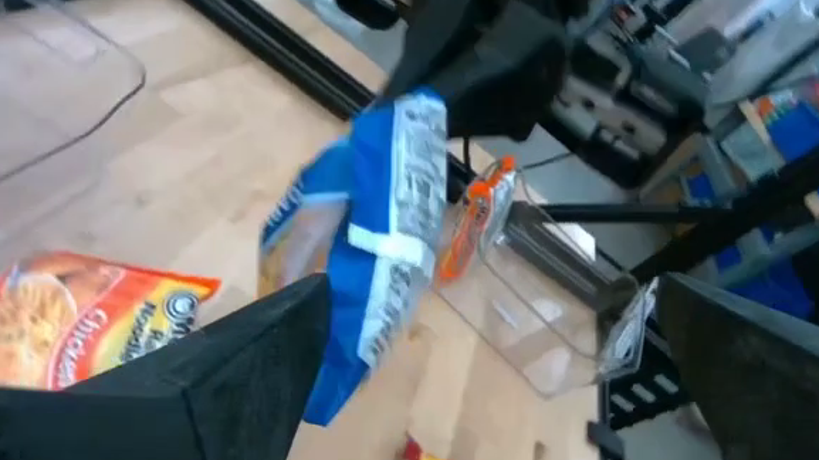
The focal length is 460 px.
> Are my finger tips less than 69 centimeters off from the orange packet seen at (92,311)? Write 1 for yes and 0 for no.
1
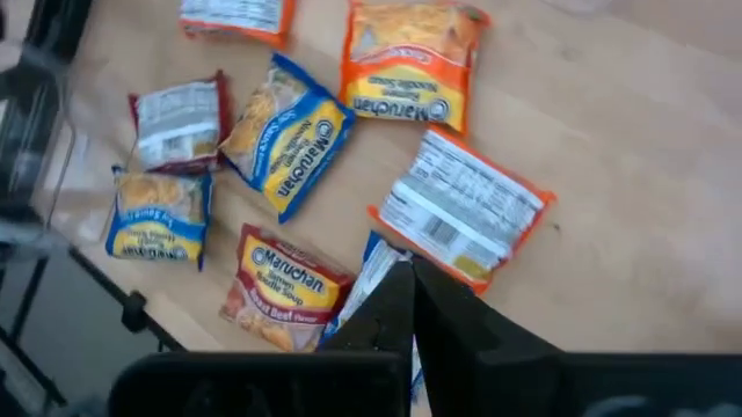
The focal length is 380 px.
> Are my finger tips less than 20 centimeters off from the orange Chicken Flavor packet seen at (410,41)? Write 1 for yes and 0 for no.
0
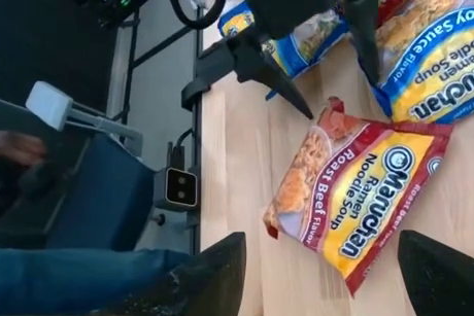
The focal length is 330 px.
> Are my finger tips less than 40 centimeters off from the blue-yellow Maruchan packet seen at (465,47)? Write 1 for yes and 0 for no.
1
